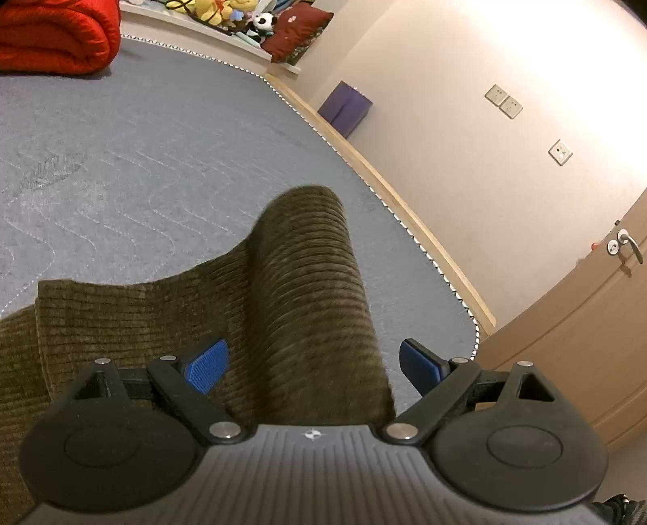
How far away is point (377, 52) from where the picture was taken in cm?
131.3

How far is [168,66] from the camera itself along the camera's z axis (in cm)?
76.5

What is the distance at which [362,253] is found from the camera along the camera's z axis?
2.157 feet

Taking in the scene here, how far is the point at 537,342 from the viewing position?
3.086ft

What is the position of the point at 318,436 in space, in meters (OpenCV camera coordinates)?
(0.001, 0.037, 0.060)

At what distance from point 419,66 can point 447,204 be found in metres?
0.74

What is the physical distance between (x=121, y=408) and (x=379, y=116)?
1610mm

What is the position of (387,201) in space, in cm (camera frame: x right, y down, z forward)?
(25.5, -24.4, 101.6)

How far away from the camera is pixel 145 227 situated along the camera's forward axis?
1.127 ft

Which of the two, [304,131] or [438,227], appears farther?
[438,227]

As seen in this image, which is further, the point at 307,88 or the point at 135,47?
the point at 307,88

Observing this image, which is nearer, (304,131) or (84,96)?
(84,96)

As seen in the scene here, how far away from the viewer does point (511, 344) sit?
3.410 feet

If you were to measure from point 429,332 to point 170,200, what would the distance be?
0.56 m

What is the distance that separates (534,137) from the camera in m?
0.96

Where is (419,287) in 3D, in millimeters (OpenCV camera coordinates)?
(266, 42, 733)

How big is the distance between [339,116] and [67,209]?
1322mm

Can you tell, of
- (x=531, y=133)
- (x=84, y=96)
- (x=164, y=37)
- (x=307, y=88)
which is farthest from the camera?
(x=307, y=88)

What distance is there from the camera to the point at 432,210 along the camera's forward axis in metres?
1.31

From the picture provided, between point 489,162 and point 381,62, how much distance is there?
2.602 ft

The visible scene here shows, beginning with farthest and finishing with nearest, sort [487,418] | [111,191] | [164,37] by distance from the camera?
[164,37]
[111,191]
[487,418]

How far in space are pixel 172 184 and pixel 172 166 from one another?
5.3cm

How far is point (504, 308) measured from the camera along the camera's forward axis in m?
1.16
